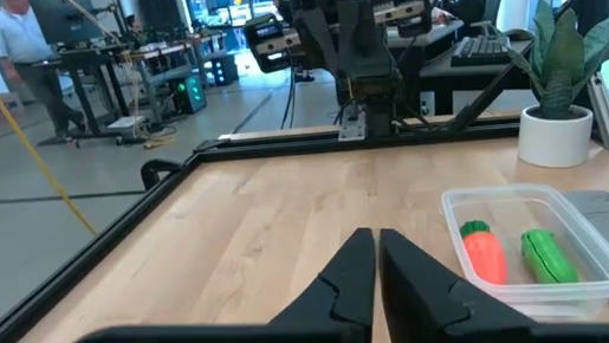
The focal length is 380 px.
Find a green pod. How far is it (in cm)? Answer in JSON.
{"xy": [546, 261], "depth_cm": 33.8}
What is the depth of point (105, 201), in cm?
274.8
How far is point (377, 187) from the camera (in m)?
0.58
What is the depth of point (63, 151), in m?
4.04
